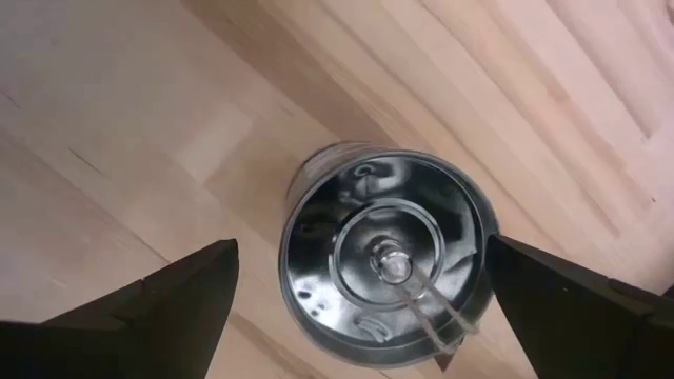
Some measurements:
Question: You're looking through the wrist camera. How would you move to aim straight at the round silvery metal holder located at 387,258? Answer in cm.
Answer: 0.7 centimetres right, 0.6 centimetres down.

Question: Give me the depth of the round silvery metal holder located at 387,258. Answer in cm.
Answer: Around 11.4 centimetres.

